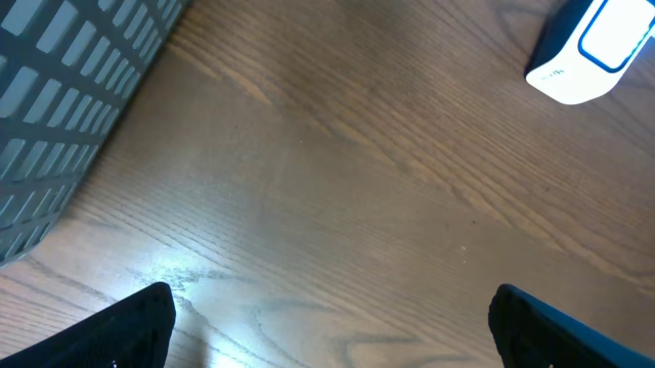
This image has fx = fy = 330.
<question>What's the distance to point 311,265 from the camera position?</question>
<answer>0.380 metres</answer>
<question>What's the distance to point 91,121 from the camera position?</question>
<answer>0.291 metres</answer>
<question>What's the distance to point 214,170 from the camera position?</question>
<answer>0.353 metres</answer>
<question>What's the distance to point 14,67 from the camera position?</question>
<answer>0.195 metres</answer>
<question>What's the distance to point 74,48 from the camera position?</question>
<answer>0.230 metres</answer>
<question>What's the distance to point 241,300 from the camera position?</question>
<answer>0.363 metres</answer>
